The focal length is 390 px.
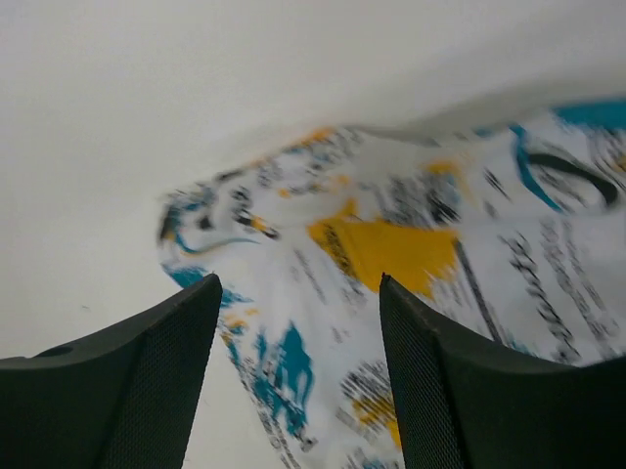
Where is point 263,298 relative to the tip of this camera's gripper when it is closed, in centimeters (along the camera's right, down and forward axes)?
(-3.5, 3.4, 17.3)

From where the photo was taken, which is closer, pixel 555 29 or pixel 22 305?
pixel 555 29

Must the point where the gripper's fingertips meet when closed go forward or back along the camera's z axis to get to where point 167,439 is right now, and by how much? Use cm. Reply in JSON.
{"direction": "back", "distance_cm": 5.2}

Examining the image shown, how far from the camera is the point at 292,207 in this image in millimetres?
296

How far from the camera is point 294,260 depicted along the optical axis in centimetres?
31.1

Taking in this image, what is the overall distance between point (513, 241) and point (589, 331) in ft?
0.299

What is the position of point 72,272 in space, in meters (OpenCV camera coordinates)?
(-0.212, 0.030, 0.336)

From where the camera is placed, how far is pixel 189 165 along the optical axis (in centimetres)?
30.8

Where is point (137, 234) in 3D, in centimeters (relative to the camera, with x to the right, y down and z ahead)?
(-14.9, -0.3, 32.4)

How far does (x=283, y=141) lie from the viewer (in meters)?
0.293

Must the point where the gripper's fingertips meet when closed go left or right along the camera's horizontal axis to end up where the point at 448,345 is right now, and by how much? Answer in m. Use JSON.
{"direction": "right", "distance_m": 0.035}

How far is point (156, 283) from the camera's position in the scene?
33.1cm

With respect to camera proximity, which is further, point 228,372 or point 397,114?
point 228,372

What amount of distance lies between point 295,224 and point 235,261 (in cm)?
6.2

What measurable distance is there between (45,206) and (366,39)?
0.975 feet

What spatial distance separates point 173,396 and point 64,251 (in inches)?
11.69

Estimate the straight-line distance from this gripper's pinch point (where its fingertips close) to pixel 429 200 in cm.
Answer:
15.4

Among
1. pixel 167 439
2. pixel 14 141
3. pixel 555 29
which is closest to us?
pixel 167 439

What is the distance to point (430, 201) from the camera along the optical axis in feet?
0.882

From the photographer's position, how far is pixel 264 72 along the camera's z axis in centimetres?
28.9

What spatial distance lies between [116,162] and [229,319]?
160 millimetres

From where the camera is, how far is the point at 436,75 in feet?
0.896

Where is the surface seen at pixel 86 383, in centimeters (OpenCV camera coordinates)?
(-3.7, 2.4, 6.2)

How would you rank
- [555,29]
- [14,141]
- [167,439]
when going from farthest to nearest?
[14,141], [555,29], [167,439]

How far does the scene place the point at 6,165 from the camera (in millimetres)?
324

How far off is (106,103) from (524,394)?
1.138 feet
